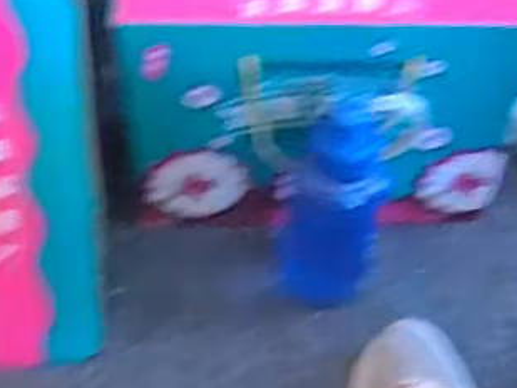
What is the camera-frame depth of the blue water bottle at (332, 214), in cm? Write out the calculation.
Opposite edges: (358, 96), (310, 305)
True span across the line of sight ≈ 18.9 cm
Apparent span = √((358 − 310)² + (305 − 96)²) = 214 px
Focal length ≈ 970 px
Distance from the camera = focal length × true span / apparent span = 970 × 18.9 / 214 = 85.7 cm
